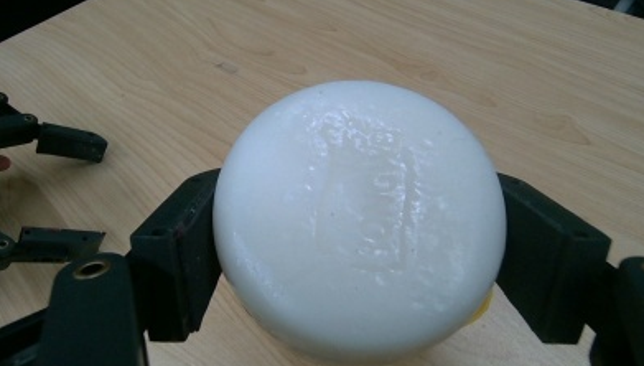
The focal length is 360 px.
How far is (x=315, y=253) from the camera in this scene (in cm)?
7.1

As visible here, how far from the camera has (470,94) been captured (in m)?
0.281

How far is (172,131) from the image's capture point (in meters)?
0.280

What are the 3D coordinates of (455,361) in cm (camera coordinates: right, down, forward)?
(6.7, 9.0, 18.0)

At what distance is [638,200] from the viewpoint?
0.729 feet

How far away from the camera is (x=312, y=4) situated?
366 millimetres

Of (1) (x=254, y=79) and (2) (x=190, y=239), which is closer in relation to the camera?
(2) (x=190, y=239)

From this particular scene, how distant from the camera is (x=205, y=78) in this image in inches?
12.30

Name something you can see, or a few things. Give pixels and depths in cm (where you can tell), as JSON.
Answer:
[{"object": "white ball", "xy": [359, 221], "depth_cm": 7.3}, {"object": "yellow bowl", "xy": [485, 305]}]

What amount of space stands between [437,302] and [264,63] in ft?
0.955

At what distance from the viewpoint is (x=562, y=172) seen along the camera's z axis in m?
0.236

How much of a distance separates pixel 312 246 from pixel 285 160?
0.78 inches

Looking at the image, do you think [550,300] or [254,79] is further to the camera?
[254,79]

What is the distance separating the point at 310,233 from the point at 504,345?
0.163 m

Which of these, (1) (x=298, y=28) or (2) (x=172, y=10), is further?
(2) (x=172, y=10)

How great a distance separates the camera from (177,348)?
0.191m

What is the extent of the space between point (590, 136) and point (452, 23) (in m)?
0.157

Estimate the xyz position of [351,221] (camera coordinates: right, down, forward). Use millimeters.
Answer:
(6, 8, 73)
